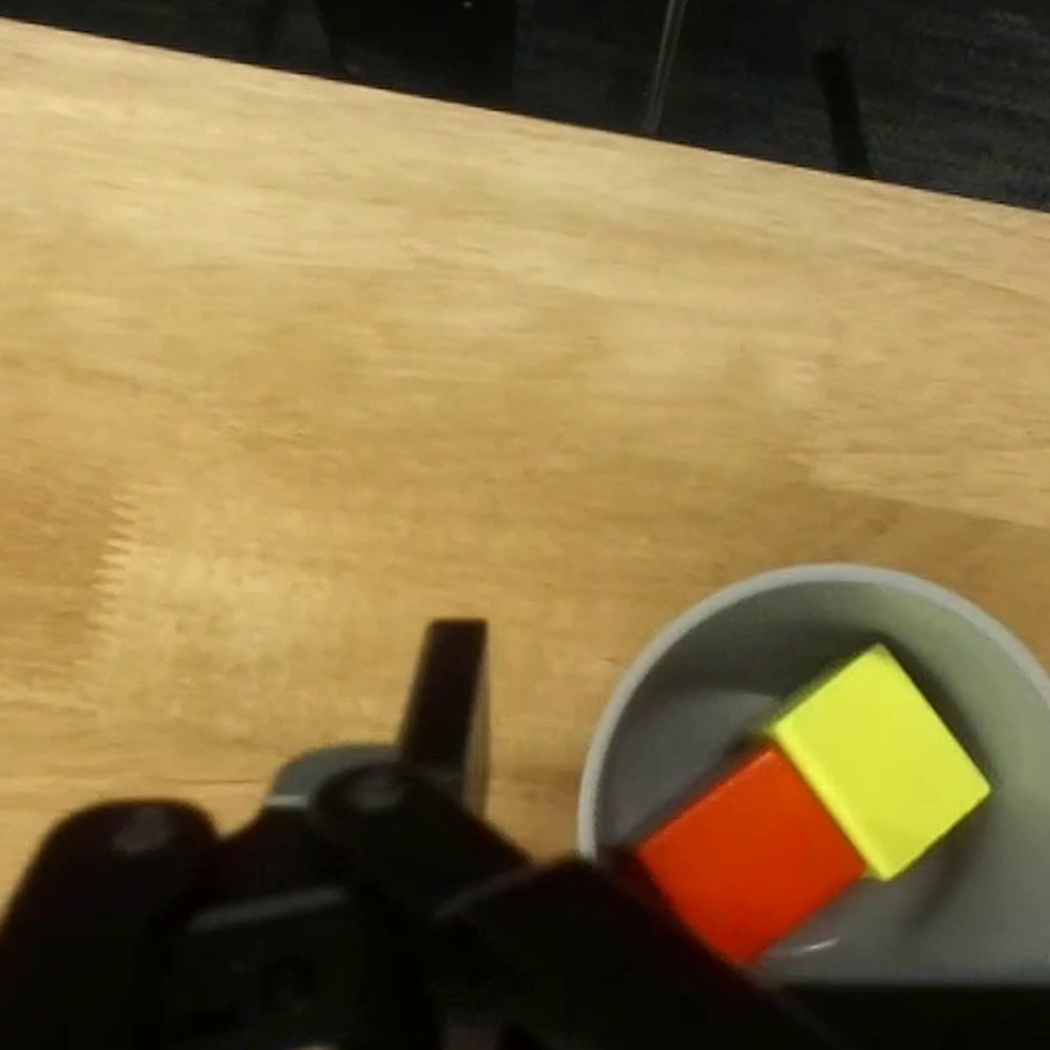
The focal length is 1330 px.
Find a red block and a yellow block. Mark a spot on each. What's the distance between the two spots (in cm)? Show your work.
Red block: at (752, 861), depth ~ 23.8 cm
Yellow block: at (865, 738), depth ~ 23.9 cm
Gap across the image ~ 3.0 cm
Depth gap = 23.9 - 23.8 = 0.1 cm
Straight-line distance = sqrt(gap across the image**2 + depth gap**2) = sqrt(3.0**2 + 0.1**2) = 3.0 cm
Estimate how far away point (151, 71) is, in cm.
29.5
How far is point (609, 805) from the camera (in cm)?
24.5
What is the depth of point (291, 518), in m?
0.28
